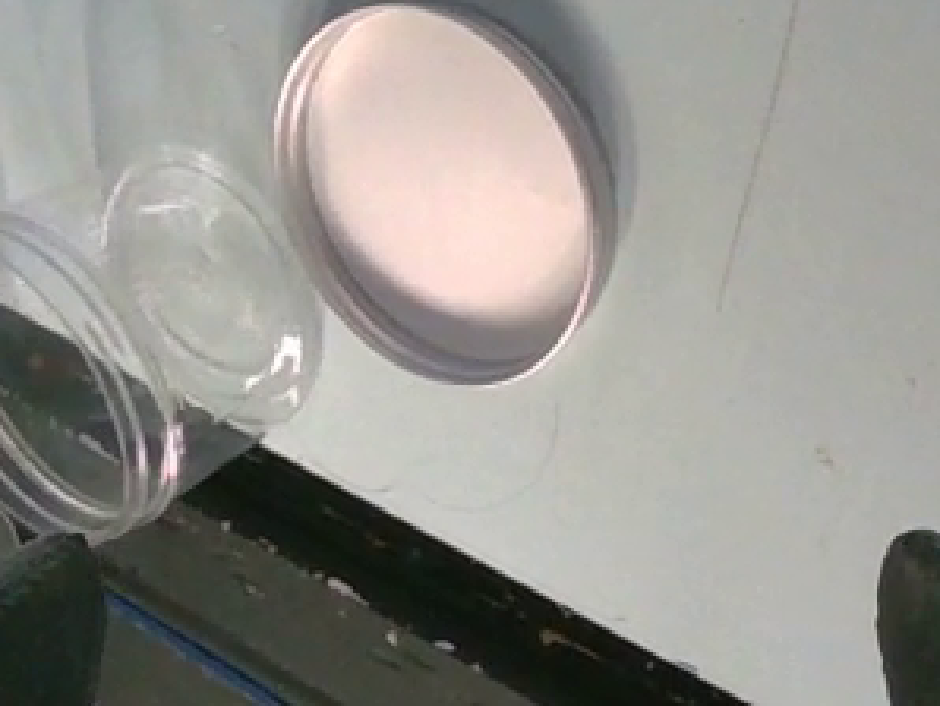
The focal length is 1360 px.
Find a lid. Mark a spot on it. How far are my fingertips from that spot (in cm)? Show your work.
Where the fingertips would meet: at (484, 550), depth ≈ 14.9 cm
Lid: at (436, 146), depth ≈ 29.5 cm
Forward = object depth - fingertip depth = 29.5 - 14.9 = 14.6 cm
Right of the fingertips ≈ -1.1 cm
Down from the fingertips ≈ -7.0 cm
Distance = sqrt(forward^2 + right^2 + down^2) = sqrt(14.6^2 + (-1.1)^2 + (-7.0)^2) = 16.2 cm
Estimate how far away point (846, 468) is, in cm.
27.0
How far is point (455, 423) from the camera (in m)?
0.331
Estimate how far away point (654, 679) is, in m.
0.344
